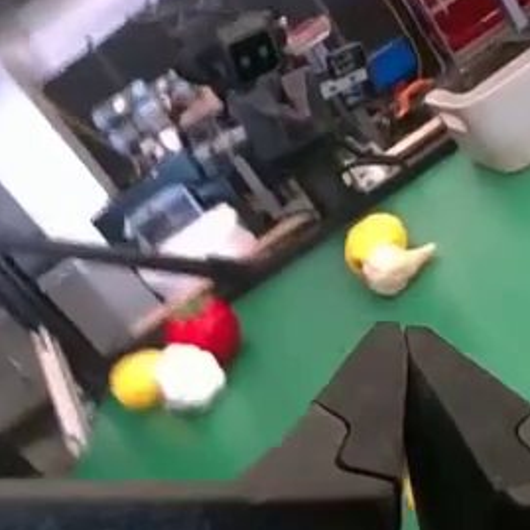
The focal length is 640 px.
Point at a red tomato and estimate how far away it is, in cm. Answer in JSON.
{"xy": [201, 326], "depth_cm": 59.5}
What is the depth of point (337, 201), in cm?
75.4
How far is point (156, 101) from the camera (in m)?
2.864
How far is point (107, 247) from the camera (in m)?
0.731
